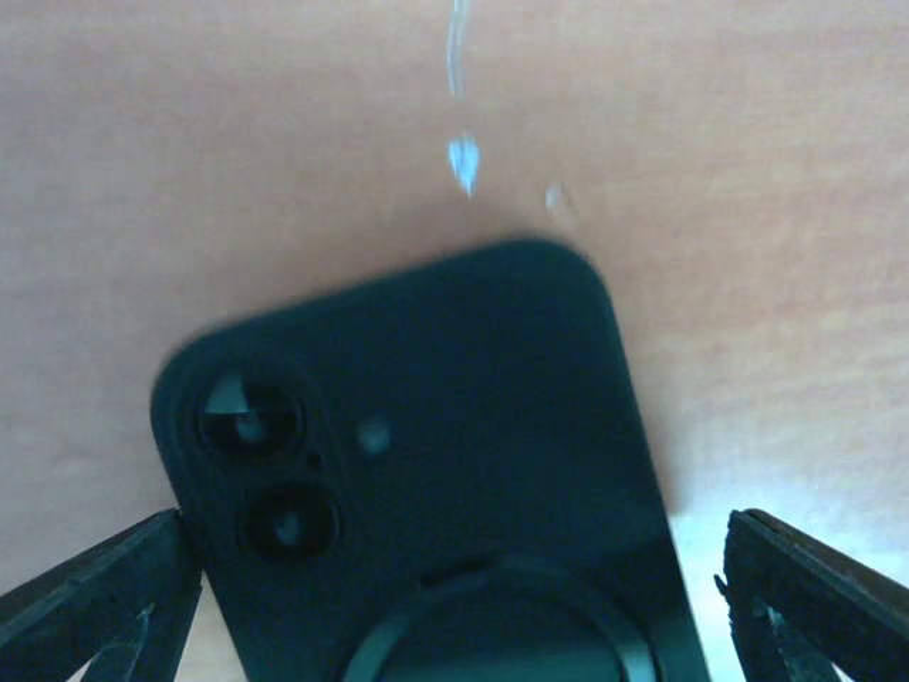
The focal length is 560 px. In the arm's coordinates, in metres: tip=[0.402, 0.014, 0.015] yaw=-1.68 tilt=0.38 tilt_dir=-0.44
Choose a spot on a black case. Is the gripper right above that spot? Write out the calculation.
Black case: pixel (472, 446)
Spot straight below the gripper: (457, 546)
Offset right in the picture ≈ 0.002 m
Offset up in the picture ≈ 0.018 m
Picture right, in the arm's axes = (cos(yaw), sin(yaw)) = (cos(-1.68), sin(-1.68)) = (-0.109, -0.994)
Picture up, in the arm's axes = (-sin(yaw), cos(yaw)) = (0.994, -0.109)
Move = offset right × picture right + offset up × picture up = 0.002 × (-0.109, -0.994) + 0.018 × (0.994, -0.109) = (0.018, -0.004) m
Goal = tip + move = (0.402, 0.014) + (0.018, -0.004) = (0.420, 0.010) m
Length of the move = √(0.018² + (-0.004)²) = 0.018 m
Lined up (within 0.02 m)? 0.018 < 0.02, so yes
